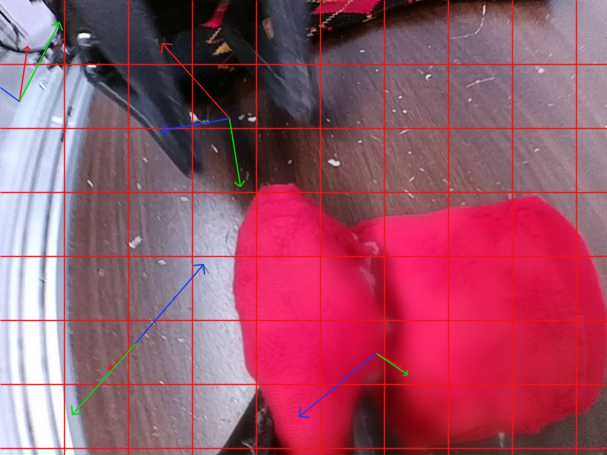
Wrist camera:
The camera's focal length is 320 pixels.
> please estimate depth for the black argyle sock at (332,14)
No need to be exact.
About 0.16 m
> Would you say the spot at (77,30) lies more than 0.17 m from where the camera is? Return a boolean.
False
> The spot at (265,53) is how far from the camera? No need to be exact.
About 0.13 m
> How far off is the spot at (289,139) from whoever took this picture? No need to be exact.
About 0.14 m
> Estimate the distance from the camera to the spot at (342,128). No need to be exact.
About 0.14 m
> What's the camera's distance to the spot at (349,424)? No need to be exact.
About 0.07 m
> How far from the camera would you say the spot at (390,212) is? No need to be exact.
About 0.12 m
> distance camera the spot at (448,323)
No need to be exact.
About 0.09 m
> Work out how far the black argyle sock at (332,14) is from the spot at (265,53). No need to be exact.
About 0.07 m
